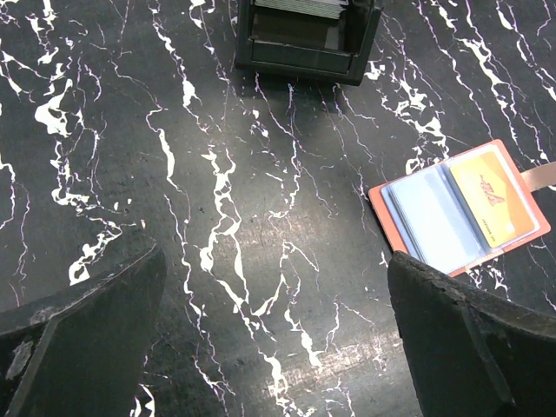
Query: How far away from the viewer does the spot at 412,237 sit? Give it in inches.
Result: 13.4 in
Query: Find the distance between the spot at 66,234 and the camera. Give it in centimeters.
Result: 31.9 cm
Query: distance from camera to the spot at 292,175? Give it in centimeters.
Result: 35.5 cm
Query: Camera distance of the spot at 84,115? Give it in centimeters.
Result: 34.7 cm
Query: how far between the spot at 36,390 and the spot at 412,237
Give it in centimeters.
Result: 31.8 cm
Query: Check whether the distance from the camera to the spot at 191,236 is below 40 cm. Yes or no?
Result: yes
